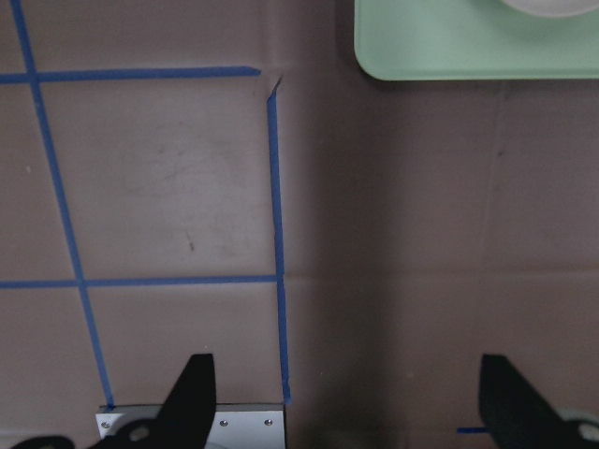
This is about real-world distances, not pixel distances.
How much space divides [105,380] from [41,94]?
36.9 cm

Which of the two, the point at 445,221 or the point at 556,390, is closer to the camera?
the point at 445,221

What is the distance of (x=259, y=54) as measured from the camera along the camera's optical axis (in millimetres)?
440

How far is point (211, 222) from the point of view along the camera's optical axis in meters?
0.50

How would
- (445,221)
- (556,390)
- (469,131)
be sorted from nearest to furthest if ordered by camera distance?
1. (469,131)
2. (445,221)
3. (556,390)

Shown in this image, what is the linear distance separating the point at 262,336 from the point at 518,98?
0.41m

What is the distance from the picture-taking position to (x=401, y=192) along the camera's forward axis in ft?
1.62

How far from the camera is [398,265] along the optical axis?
1.726 feet

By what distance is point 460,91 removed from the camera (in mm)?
455

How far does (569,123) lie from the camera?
46.8cm

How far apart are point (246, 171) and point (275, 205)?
5.0 cm

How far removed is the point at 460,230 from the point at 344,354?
0.709 ft

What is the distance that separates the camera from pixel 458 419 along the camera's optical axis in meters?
0.61

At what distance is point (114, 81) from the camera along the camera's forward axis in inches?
17.62

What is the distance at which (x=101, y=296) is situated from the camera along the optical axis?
53.8 centimetres

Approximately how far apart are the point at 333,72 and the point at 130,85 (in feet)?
0.69

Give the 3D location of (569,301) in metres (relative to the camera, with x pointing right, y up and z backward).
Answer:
(0.328, -0.098, -0.545)

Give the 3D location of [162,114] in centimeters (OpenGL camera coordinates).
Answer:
(-15.2, 11.4, -46.0)

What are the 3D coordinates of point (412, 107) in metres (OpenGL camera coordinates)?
(0.110, 0.122, -0.461)

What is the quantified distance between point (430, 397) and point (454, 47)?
1.455ft

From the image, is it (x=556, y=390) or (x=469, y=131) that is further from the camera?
(x=556, y=390)

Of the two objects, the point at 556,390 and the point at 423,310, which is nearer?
the point at 423,310

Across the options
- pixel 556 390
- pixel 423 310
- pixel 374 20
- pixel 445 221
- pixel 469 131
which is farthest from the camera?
pixel 556 390
